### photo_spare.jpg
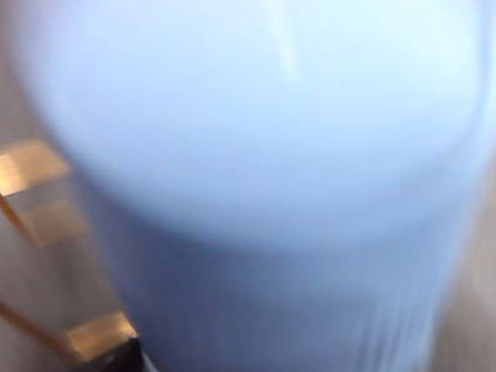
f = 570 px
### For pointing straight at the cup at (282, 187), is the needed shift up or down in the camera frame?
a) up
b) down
a)

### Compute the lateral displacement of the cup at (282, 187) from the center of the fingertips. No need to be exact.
2 cm to the left

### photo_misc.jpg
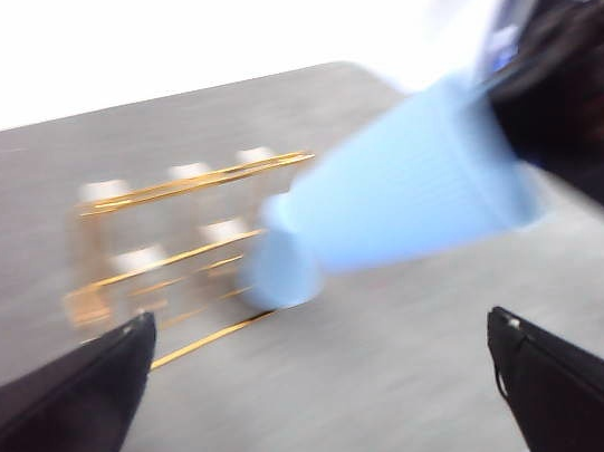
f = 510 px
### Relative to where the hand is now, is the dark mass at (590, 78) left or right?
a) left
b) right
b)

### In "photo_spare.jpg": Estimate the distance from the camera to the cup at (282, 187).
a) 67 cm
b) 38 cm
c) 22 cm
c)

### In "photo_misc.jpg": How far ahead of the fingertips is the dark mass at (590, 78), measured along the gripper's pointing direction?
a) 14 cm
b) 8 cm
a)

